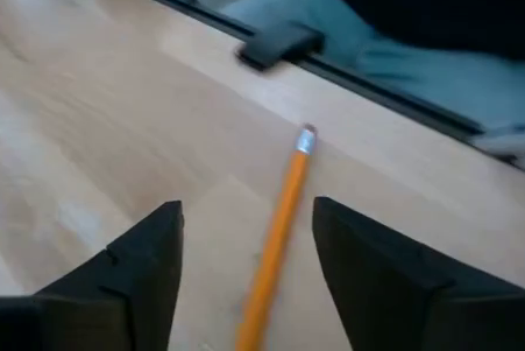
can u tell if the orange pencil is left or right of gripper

right

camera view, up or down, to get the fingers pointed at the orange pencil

down

